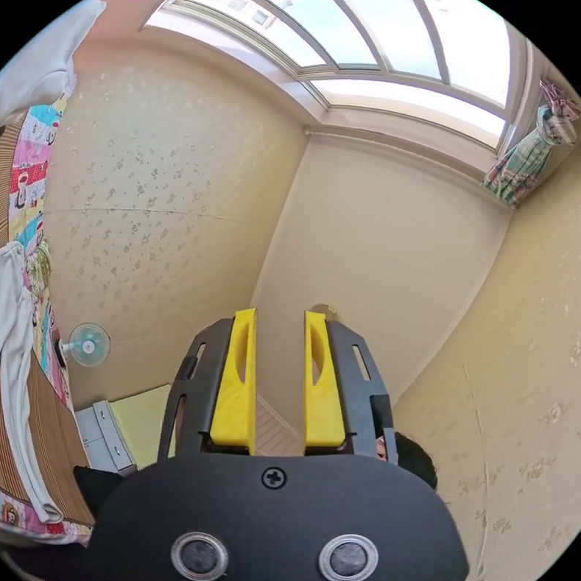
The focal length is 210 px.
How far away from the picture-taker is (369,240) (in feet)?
8.67

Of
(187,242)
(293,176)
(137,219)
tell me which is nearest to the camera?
(137,219)

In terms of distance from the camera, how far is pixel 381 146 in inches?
92.24

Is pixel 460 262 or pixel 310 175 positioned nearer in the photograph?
pixel 460 262

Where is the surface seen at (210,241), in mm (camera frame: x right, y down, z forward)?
(-1042, -656, 2590)

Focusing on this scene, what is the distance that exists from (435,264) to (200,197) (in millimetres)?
2910

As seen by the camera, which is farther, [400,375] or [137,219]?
[400,375]

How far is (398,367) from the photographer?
8.240ft

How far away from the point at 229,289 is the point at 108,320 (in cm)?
184.3

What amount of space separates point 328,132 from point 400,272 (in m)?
2.25

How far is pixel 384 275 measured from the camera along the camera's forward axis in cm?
256.7

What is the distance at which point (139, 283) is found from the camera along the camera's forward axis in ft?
6.68

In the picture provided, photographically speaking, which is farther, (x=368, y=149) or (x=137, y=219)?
(x=368, y=149)

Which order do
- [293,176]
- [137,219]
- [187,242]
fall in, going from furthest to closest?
1. [293,176]
2. [187,242]
3. [137,219]

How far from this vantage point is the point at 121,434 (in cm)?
178.9

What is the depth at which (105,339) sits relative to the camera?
1.58m

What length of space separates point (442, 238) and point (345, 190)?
1453mm

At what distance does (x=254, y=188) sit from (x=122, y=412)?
382.4cm

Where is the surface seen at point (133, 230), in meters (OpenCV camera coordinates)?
(-1.601, -0.668, 1.737)

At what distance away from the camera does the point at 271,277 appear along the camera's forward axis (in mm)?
3621

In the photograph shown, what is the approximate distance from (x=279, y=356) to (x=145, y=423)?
257.5 centimetres

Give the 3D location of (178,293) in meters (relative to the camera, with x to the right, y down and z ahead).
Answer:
(-1.499, 0.012, 2.540)

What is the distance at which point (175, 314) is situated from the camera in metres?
2.63
